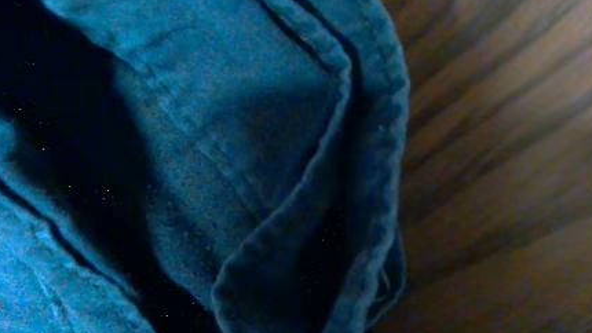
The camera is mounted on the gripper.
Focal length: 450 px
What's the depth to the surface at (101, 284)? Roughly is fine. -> 11 cm
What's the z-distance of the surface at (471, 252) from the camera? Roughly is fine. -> 8 cm
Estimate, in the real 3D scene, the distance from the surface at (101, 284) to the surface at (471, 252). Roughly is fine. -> 9 cm
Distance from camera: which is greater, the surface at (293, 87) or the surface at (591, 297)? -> The surface at (293, 87)
